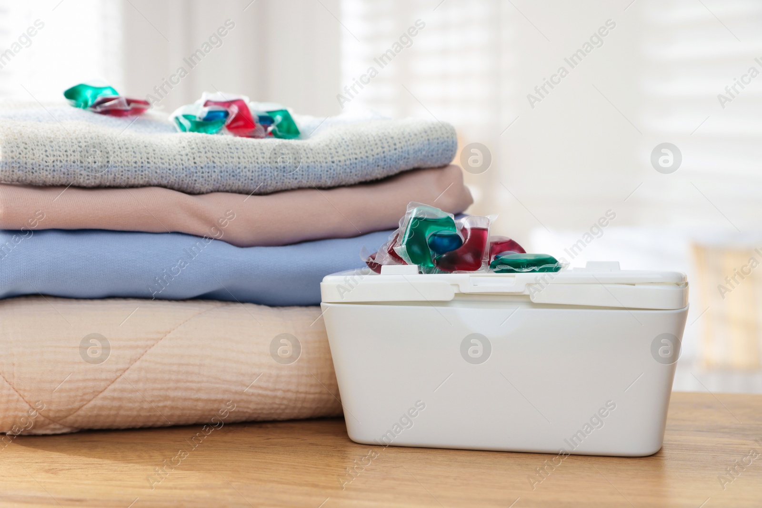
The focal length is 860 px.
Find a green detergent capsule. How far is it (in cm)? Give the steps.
Location: (524, 263)
Edges: (490, 263), (560, 263)
Apparent span = 560 - 490 = 70 px
True span ≈ 3.9 cm
Depth = focal length × true span / apparent span = 860 × 3.9 / 70 = 47.9 cm
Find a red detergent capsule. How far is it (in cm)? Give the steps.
Location: (239, 118)
Edges: (205, 100), (264, 136)
Apparent span = √((264 - 205)² + (136 - 100)²) = 69 px
True span ≈ 4.8 cm
Depth = focal length × true span / apparent span = 860 × 4.8 / 69 = 59.8 cm
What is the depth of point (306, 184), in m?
0.558
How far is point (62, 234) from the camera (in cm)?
49.4
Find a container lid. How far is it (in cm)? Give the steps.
Location: (533, 285)
Edges: (320, 285), (686, 289)
Apparent span = √((686 - 320)² + (289 - 285)²) = 366 px
True span ≈ 19.3 cm
Depth = focal length × true span / apparent span = 860 × 19.3 / 366 = 45.3 cm
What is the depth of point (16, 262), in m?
0.475
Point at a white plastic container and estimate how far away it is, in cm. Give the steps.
Location: (506, 356)
Edges: (333, 353), (674, 359)
Apparent span = √((674 - 333)² + (359 - 353)²) = 341 px
True span ≈ 18.2 cm
Depth = focal length × true span / apparent span = 860 × 18.2 / 341 = 45.9 cm
